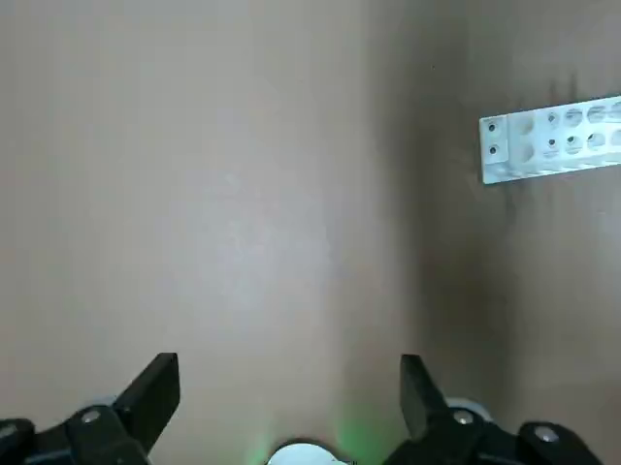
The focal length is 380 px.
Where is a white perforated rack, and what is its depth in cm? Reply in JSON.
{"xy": [576, 136], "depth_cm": 51.1}
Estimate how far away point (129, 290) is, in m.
0.648
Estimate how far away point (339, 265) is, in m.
0.625
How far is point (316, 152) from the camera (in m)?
0.583
